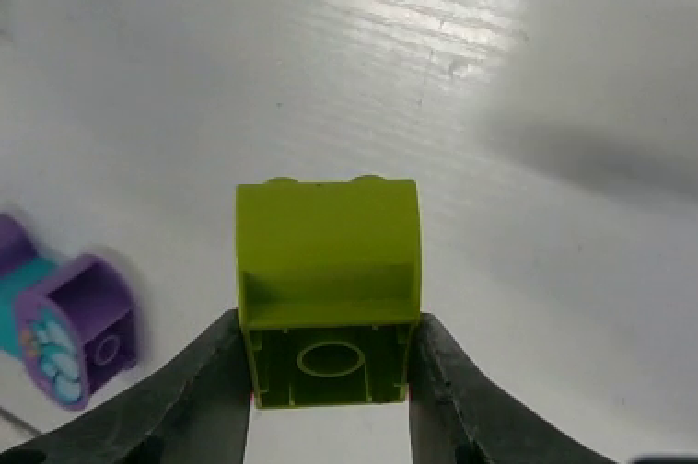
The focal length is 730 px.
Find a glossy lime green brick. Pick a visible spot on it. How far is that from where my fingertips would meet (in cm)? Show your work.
Where the fingertips would meet: pixel (330, 328), depth ≈ 14.9 cm
Glossy lime green brick: pixel (328, 251), depth ≈ 12.2 cm
Forward = object depth - fingertip depth = 12.2 - 14.9 = -2.7 cm
Right of the fingertips ≈ 0.1 cm
Down from the fingertips ≈ -1.6 cm
Straight-line distance = sqrt(forward^2 + right^2 + down^2) = sqrt((-2.7)^2 + 0.1^2 + (-1.6)^2) = 3.1 cm
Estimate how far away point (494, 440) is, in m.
0.08
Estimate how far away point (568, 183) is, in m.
0.19
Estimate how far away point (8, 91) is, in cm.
27.9
